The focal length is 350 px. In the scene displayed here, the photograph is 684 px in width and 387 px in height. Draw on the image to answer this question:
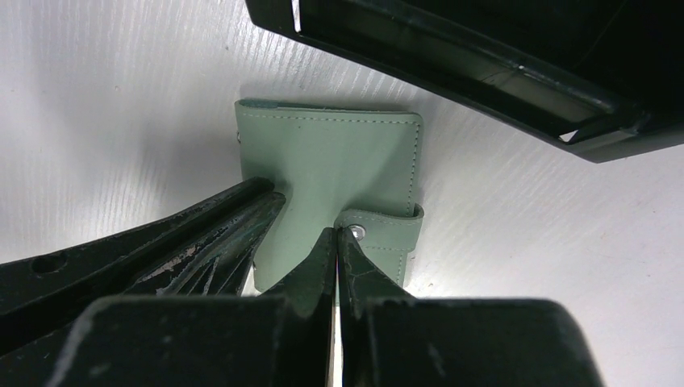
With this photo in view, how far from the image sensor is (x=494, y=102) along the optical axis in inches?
4.20

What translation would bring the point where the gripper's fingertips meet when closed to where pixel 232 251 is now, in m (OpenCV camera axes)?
(-0.042, 0.006, -0.009)

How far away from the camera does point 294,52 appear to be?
139 millimetres

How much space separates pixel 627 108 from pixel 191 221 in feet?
0.459

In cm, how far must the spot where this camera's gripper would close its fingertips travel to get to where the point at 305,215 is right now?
2.2

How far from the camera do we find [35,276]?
108mm

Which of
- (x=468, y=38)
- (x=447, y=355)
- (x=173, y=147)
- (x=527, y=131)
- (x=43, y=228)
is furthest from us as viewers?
(x=43, y=228)

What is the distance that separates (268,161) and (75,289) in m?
0.082

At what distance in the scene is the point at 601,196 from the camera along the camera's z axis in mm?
148

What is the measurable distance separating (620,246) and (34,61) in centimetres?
28.3

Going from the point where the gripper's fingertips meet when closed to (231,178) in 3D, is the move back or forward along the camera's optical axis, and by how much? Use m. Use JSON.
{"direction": "forward", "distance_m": 0.025}

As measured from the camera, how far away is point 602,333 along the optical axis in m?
0.186

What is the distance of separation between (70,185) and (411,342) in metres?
0.229

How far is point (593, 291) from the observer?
0.173 metres

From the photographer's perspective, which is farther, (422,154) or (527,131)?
(422,154)

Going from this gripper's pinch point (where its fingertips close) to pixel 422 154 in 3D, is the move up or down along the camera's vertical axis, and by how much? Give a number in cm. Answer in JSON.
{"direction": "up", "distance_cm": 3.4}

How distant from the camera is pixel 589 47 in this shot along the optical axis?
0.390 feet

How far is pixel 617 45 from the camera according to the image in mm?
110

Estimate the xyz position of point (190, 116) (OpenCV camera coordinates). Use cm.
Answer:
(-6.9, -3.6, 16.1)

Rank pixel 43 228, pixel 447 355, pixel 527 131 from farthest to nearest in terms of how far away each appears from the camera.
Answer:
1. pixel 43 228
2. pixel 527 131
3. pixel 447 355

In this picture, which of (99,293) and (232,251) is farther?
(232,251)

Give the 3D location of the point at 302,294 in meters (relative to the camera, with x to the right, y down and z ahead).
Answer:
(-0.008, 0.022, 0.078)

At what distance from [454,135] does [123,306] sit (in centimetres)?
13.6

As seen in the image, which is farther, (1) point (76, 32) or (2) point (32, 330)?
(1) point (76, 32)

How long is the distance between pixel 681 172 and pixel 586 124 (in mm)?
77

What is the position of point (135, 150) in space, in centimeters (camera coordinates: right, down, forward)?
(-10.3, -2.3, 17.5)

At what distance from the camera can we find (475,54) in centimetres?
9.0
